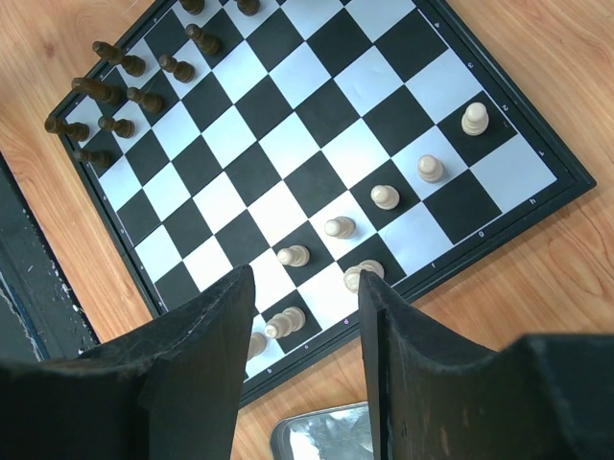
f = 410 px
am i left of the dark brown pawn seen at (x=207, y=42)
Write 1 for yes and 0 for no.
0
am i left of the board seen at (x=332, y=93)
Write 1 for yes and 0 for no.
1
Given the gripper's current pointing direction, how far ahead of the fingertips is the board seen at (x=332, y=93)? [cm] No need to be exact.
18cm.
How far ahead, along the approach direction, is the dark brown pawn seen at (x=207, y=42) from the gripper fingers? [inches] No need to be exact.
9in.
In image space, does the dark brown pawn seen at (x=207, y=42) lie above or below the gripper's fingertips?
Above.
